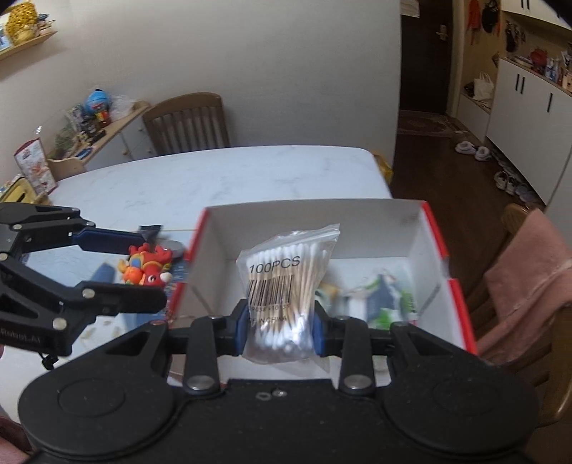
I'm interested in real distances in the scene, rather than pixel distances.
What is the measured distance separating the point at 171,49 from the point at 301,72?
2.169 ft

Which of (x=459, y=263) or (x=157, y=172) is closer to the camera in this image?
(x=157, y=172)

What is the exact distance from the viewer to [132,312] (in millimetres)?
128

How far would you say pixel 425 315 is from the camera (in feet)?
0.936

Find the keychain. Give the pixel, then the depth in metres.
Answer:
(147, 270), 0.161 metres

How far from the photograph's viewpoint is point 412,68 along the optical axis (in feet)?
6.891

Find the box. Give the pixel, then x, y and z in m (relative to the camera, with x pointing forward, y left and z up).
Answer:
[434, 246], at (0.261, -0.171, -0.003)

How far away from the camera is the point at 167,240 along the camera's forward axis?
467 mm

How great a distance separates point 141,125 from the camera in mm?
1155

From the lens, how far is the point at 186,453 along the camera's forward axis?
3.5 centimetres

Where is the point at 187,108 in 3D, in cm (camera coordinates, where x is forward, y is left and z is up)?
(115.1, 46.5, 67.6)

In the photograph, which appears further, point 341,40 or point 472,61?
point 472,61

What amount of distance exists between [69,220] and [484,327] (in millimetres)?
808

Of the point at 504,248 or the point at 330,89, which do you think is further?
the point at 330,89

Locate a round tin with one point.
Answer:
(175, 246)

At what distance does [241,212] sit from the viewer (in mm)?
338

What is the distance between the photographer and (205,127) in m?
1.248

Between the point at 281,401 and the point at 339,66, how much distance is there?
52.20 inches

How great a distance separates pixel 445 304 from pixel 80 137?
1.499 m

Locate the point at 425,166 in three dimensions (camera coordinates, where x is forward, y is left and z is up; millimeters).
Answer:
(1822, -1141, 612)
